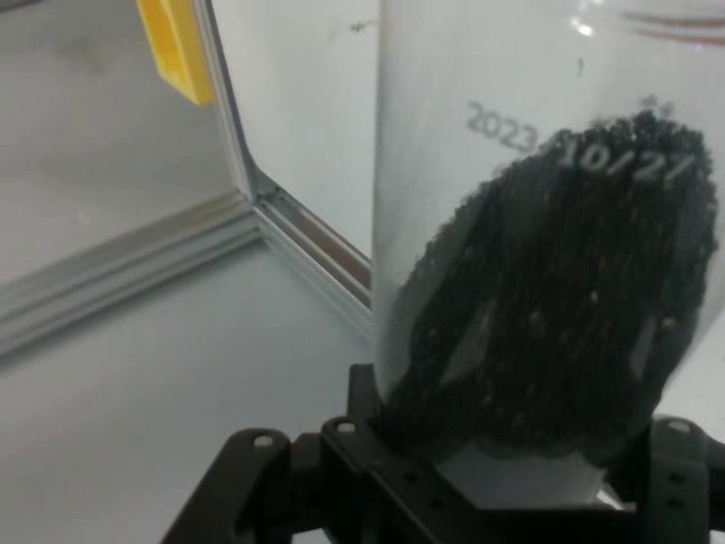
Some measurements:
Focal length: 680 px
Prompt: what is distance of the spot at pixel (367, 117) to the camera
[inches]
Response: 20.2 inches from the camera.

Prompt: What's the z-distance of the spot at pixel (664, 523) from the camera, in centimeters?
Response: 10.0 centimeters, roughly.

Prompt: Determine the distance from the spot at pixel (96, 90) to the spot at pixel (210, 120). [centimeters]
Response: Looks like 23.2 centimeters.

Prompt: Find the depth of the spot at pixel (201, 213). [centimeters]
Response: Around 93.3 centimeters.

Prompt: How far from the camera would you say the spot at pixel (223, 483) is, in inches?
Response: 4.4 inches from the camera.

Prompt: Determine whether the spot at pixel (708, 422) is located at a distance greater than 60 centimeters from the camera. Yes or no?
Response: no

